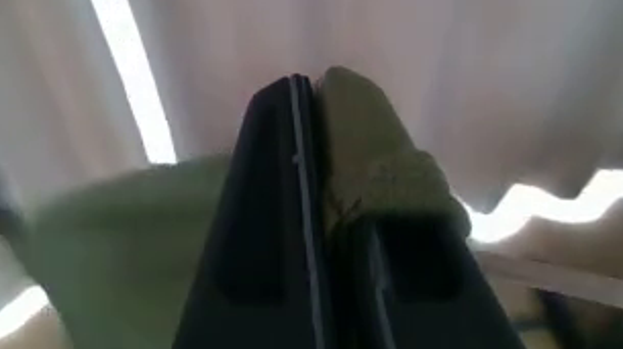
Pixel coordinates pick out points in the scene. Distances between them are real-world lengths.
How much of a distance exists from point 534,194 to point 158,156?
0.71m

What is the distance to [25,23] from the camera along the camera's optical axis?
0.71 metres

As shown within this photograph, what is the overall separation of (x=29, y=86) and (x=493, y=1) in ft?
1.95

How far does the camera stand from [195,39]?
0.79 meters

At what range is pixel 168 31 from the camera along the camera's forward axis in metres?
0.76

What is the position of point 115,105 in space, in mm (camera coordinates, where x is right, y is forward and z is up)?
(-247, 812, 89)

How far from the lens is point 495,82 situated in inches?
38.32

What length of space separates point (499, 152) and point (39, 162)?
2.363 ft

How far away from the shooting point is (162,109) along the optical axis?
851mm

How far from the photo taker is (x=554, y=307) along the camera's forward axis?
4.003ft

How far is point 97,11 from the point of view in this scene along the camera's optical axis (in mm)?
693

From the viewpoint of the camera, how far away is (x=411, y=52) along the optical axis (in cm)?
86.8

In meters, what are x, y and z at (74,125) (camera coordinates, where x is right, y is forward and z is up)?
(-0.317, 0.861, 0.067)

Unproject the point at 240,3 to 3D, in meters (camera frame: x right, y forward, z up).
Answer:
(-0.084, 0.750, 0.200)

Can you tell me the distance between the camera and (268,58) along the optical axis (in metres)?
0.83

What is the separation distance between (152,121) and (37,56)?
0.550 feet

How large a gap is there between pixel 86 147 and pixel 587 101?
0.76 meters
